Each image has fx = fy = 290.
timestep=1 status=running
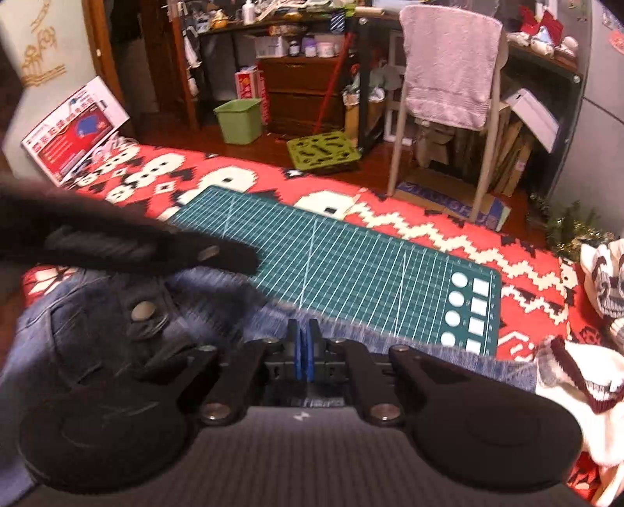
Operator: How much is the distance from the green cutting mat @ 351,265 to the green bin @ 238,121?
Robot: About 1516 millimetres, straight-line.
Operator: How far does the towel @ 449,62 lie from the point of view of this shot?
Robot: Approximately 596 millimetres.
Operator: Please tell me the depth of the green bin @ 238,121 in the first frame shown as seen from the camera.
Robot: Approximately 1465 millimetres.
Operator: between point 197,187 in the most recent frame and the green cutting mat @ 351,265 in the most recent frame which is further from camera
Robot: Probably point 197,187 in the most recent frame.
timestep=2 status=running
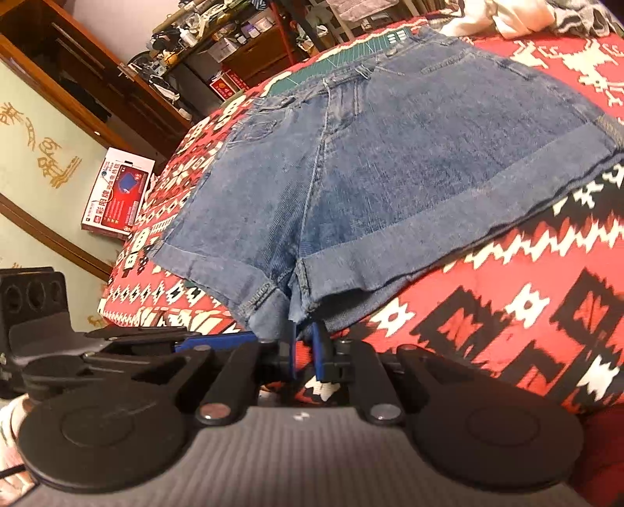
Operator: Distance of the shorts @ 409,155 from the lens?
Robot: Its depth is about 197 millimetres.
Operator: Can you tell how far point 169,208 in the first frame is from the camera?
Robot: Roughly 282 millimetres from the viewpoint.
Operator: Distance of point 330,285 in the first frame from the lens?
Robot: 200 millimetres from the camera.
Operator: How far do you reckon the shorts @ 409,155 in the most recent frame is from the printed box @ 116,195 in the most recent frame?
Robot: 1693 millimetres or so.
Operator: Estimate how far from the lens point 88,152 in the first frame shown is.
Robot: Close to 1077 millimetres.
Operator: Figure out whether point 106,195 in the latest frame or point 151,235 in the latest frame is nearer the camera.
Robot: Point 151,235 in the latest frame is closer.
